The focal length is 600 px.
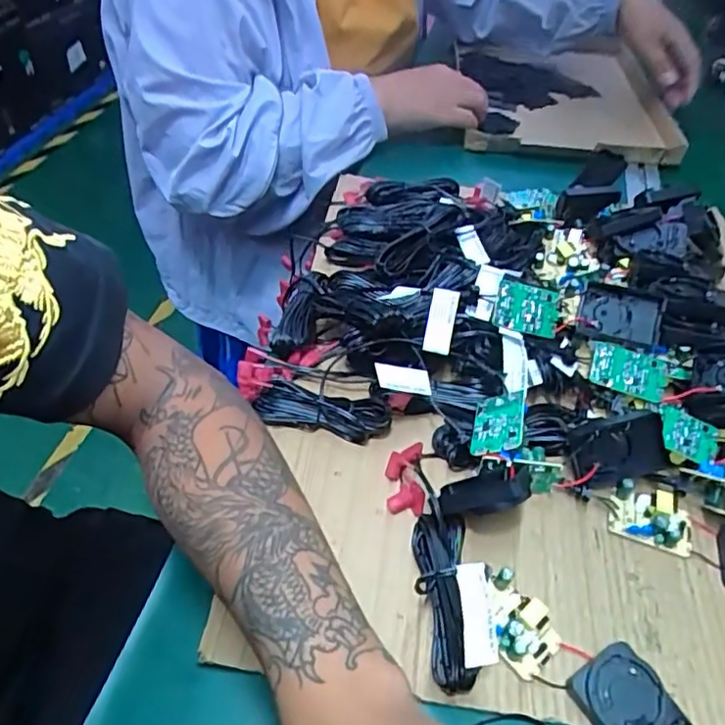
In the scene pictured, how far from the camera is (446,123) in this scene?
748 mm

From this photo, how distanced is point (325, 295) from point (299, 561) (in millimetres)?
238

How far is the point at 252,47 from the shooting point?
604 mm

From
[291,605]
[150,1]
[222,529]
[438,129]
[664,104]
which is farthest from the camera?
[664,104]

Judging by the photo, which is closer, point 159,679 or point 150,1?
point 159,679

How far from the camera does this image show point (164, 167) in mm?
650

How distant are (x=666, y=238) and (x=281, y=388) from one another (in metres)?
0.376

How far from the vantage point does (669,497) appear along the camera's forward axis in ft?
1.292

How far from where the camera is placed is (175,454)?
338mm

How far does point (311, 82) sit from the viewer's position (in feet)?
2.138

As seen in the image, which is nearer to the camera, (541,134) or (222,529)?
(222,529)

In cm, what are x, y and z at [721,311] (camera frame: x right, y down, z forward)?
(27.5, -3.9, 45.8)

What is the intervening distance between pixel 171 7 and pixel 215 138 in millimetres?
119

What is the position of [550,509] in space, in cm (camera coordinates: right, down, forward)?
(12.7, 9.9, 40.3)

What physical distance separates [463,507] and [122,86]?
584mm

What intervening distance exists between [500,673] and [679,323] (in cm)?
28.7

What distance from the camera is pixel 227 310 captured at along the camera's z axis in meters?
0.858

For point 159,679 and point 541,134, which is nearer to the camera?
point 159,679

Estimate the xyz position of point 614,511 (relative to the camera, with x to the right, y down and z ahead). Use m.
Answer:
(0.168, 0.099, 0.398)

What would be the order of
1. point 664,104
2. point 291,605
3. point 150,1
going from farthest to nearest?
point 664,104, point 150,1, point 291,605

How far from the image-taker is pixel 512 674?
1.083 feet

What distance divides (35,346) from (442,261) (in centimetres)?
31.8

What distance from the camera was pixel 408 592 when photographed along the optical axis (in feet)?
1.171
